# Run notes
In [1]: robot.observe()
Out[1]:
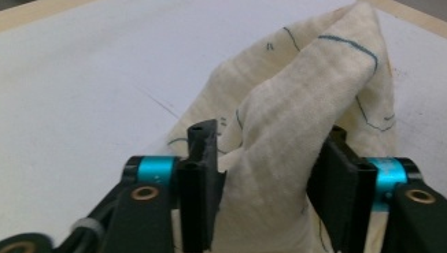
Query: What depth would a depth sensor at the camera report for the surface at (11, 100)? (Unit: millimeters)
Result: 225 mm
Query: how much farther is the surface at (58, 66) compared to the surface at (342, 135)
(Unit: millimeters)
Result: 160 mm
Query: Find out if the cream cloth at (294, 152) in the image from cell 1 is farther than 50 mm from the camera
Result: Yes
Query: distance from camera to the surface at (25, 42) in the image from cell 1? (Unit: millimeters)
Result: 271 mm
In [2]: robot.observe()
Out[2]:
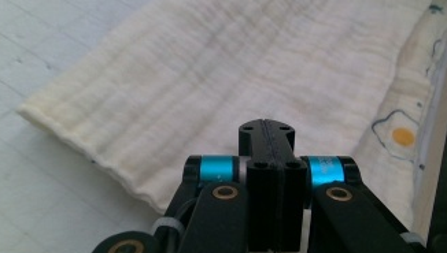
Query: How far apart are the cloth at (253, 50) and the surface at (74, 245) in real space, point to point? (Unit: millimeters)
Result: 126 mm
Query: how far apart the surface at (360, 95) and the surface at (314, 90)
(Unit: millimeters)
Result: 25 mm
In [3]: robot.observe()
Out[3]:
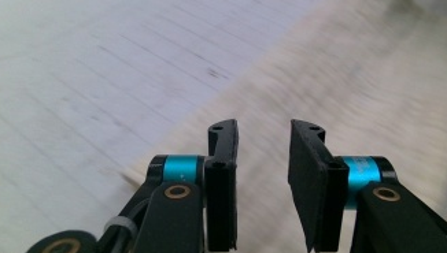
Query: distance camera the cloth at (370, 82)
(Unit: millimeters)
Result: 219 mm
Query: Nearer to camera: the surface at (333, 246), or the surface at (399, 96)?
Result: The surface at (333, 246)
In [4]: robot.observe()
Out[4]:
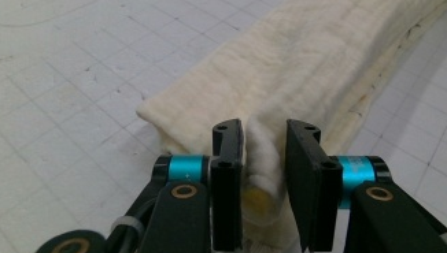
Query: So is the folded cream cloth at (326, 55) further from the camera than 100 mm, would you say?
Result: Yes
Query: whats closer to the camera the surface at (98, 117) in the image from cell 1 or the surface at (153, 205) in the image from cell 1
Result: The surface at (153, 205) in the image from cell 1
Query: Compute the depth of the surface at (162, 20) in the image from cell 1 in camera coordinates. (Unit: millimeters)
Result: 318 mm
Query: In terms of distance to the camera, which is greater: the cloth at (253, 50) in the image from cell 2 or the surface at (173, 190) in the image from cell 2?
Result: The cloth at (253, 50) in the image from cell 2
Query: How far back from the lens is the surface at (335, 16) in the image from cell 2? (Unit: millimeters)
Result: 192 mm
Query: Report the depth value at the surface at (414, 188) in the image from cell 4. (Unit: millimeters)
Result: 127 mm
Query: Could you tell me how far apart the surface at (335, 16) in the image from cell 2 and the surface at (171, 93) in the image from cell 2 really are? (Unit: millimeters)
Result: 123 mm
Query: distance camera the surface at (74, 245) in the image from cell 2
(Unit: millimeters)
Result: 106 mm
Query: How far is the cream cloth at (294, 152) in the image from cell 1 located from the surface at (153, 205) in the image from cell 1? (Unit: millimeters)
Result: 45 mm
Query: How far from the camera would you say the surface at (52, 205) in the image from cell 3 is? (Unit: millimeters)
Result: 144 mm
